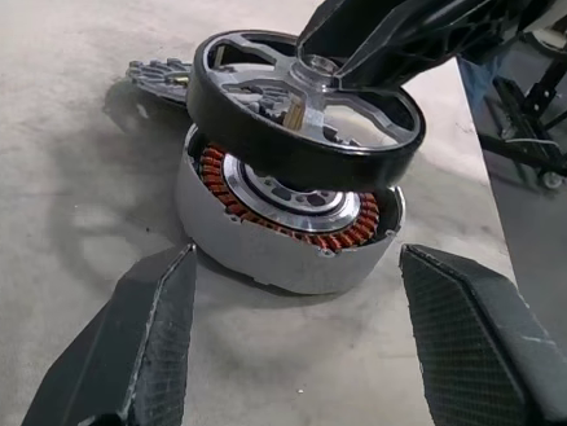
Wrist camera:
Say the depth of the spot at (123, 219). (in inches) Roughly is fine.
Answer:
7 inches
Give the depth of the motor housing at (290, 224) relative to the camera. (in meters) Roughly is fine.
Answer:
0.18 meters
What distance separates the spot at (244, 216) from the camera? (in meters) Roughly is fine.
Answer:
0.17 meters
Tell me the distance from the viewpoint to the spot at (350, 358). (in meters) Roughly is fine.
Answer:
0.17 meters
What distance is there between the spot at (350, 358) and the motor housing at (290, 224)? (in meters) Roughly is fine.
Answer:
0.05 meters
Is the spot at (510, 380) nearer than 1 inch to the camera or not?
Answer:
No
